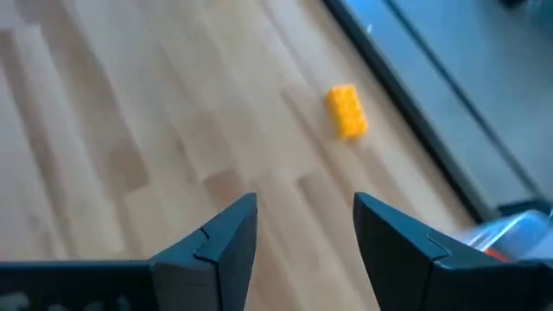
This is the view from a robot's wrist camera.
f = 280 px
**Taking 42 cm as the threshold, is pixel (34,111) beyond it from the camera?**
No

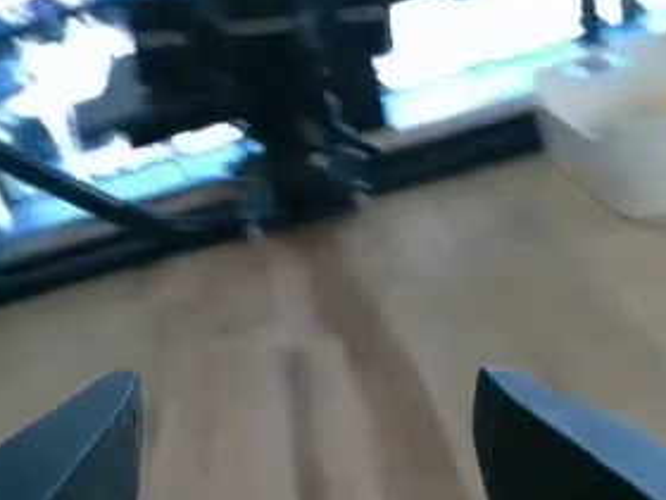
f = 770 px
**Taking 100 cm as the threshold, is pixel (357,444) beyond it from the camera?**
No

